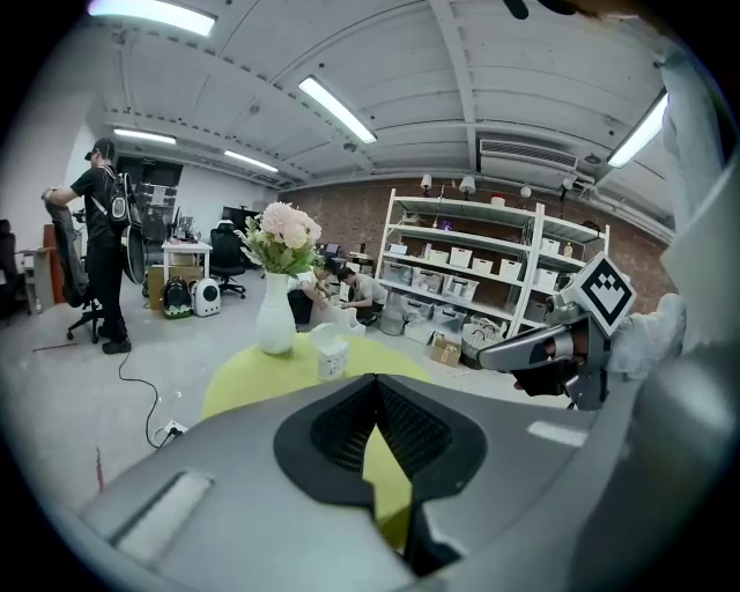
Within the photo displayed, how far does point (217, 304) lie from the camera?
1.65 m

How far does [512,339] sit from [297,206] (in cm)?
499.3

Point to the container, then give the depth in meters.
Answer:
(331, 356), 0.330 meters

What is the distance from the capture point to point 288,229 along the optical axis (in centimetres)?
28.0

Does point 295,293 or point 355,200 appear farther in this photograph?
point 355,200

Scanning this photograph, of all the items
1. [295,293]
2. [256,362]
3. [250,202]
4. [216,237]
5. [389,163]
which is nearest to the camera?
[256,362]

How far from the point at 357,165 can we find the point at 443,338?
3750 millimetres

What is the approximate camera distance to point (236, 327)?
1.55 meters

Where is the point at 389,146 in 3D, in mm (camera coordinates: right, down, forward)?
(287, -2514, 2458)

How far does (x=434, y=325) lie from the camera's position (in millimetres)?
2263

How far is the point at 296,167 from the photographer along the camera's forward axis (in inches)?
143.25

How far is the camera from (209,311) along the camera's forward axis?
5.079 feet

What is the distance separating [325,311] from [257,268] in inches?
144.28

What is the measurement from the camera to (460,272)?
2394mm

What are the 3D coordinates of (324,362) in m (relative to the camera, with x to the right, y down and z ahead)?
(-0.095, 0.138, 0.329)

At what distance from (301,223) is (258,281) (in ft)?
12.27

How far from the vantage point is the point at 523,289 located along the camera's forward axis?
167.2 centimetres
